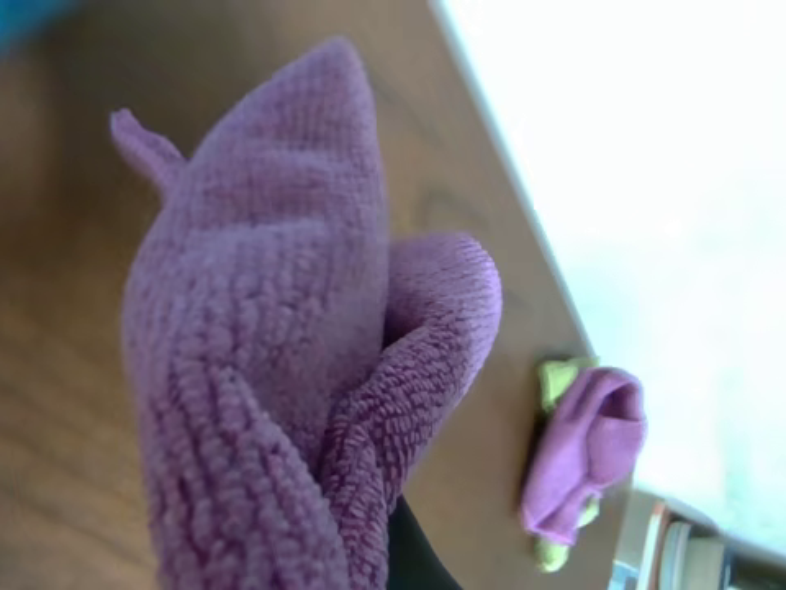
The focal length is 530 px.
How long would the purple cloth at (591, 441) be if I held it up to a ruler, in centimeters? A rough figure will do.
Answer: approximately 17 cm
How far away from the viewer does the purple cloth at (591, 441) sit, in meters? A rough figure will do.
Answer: approximately 0.48 m
